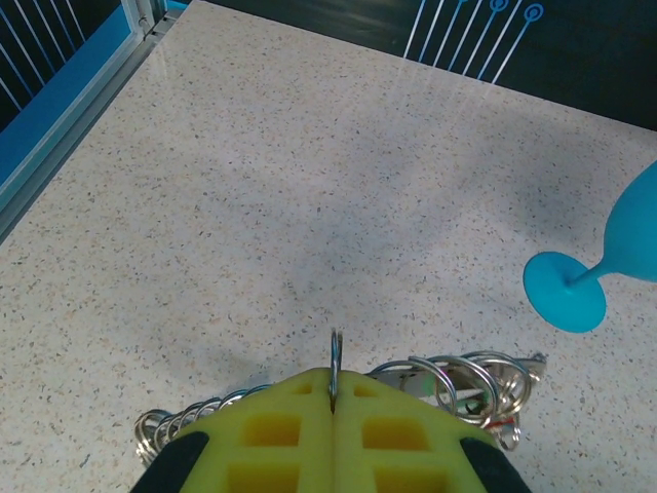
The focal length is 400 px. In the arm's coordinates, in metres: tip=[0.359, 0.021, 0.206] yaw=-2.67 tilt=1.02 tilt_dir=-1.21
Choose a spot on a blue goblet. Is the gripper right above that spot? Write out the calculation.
Blue goblet: at (575, 293)
Where the gripper would land: (284, 450)
Offset right in the image ≈ 0.243 m
Offset up in the image ≈ 0.124 m
Image right, in the arm's axes = (cos(yaw), sin(yaw)) = (cos(-2.67), sin(-2.67)) = (-0.891, -0.454)
Image up, in the arm's axes = (-sin(yaw), cos(yaw)) = (0.454, -0.891)
Move = offset right × image right + offset up × image up = 0.243 × (-0.891, -0.454) + 0.124 × (0.454, -0.891) = (-0.160, -0.221) m
New position = tip + move = (0.359, 0.021) + (-0.160, -0.221) = (0.199, -0.200) m
Length of the move = √((-0.160)² + (-0.221)²) = 0.273 m
Lined up (within 0.02 m)? 0.273 ≥ 0.02, so no
